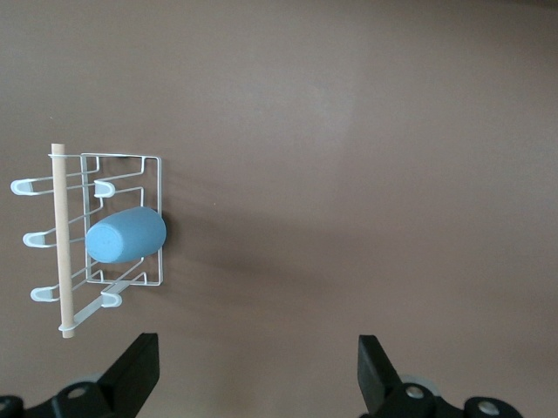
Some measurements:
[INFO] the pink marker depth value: Not in frame
[INFO] cup in view: True
